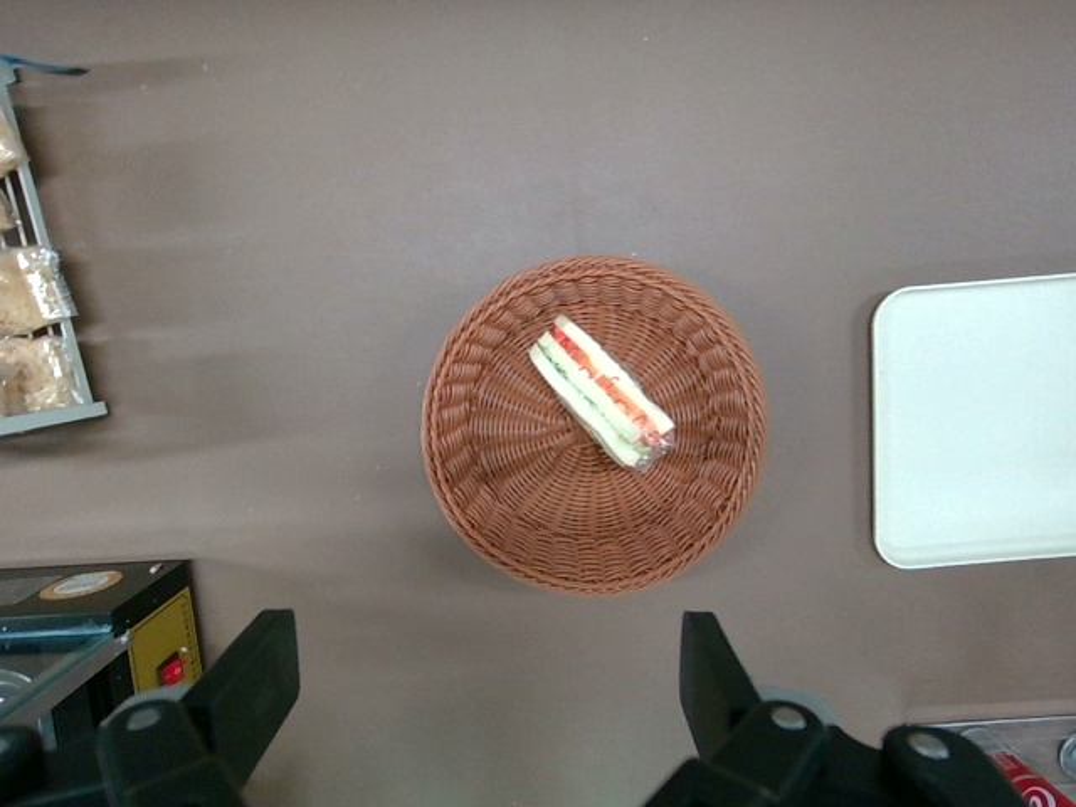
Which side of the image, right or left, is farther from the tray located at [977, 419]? Left.
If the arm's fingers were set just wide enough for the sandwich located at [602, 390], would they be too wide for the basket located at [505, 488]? No.
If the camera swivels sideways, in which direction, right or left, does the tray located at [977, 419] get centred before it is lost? Right.
